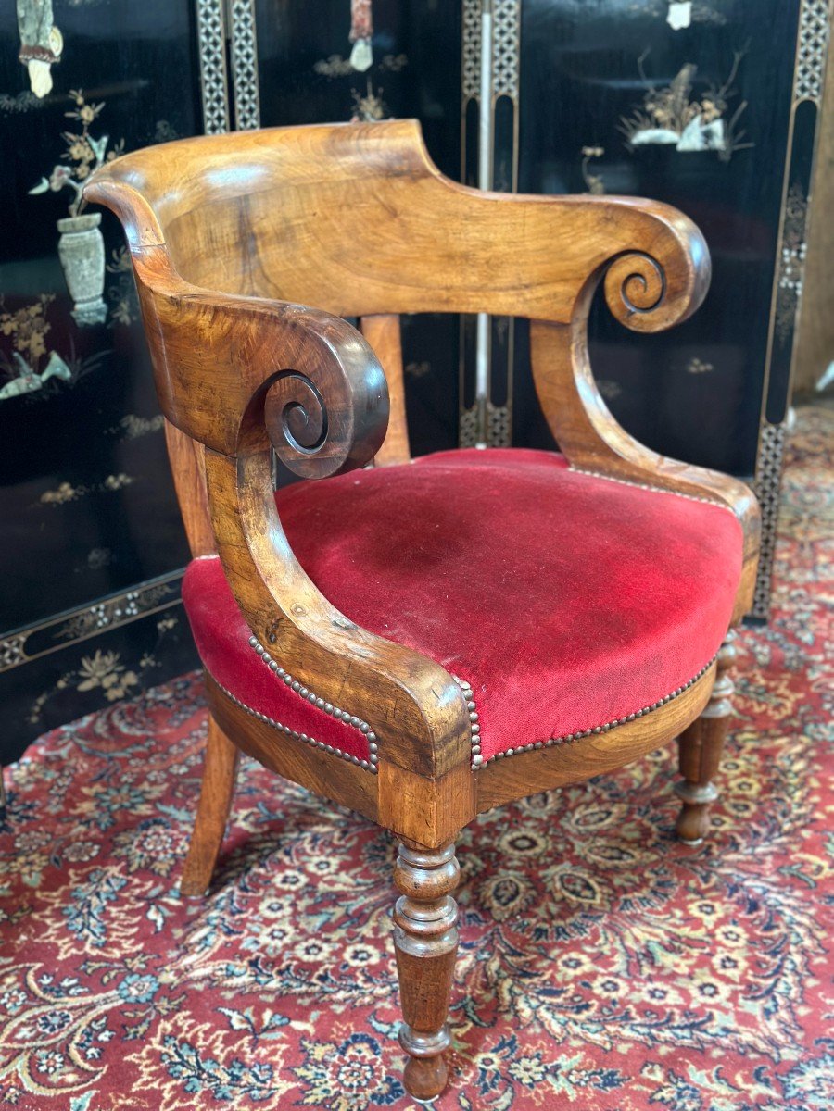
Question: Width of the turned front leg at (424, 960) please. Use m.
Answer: about 0.051 m

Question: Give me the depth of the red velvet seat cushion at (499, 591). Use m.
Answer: about 1.764 m

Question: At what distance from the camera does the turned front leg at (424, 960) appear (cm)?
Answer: about 176.2 cm

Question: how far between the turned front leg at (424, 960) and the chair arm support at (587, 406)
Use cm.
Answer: about 64.2 cm

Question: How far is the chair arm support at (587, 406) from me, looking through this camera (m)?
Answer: about 2.076 m

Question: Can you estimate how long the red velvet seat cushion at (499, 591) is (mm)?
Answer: about 519 mm

